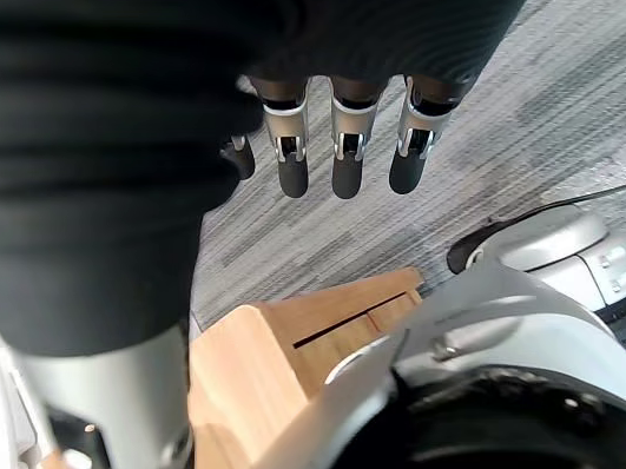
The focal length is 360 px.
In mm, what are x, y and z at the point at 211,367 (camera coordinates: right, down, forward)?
(-87, 114, 297)

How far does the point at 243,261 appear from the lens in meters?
0.94

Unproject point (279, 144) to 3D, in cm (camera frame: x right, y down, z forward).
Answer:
(-1.5, -4.1, 16.9)

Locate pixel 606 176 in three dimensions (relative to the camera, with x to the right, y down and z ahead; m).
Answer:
(0.468, -0.092, 0.569)

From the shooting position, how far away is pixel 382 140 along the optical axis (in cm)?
73.9

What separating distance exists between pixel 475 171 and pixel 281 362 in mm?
552

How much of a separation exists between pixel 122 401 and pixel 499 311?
11.5cm

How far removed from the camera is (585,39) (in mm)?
580

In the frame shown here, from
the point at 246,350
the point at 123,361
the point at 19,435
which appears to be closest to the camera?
the point at 123,361

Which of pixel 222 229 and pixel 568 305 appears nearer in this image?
pixel 568 305

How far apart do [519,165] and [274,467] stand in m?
0.68

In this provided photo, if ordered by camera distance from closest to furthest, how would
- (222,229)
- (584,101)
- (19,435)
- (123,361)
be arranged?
(123,361) → (584,101) → (19,435) → (222,229)

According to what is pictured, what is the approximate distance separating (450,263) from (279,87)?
2.017 ft

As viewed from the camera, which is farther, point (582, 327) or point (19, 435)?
point (19, 435)

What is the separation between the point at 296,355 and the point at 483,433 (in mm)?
203

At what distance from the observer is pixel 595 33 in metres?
0.57

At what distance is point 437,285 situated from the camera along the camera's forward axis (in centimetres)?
69.8

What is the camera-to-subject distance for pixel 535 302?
13.0 centimetres

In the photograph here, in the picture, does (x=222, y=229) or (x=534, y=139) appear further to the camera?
(x=222, y=229)

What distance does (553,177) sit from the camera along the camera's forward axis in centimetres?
60.2

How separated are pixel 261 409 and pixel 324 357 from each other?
6.7 centimetres

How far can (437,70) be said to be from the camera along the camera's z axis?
0.09m

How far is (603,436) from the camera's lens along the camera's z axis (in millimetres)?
79
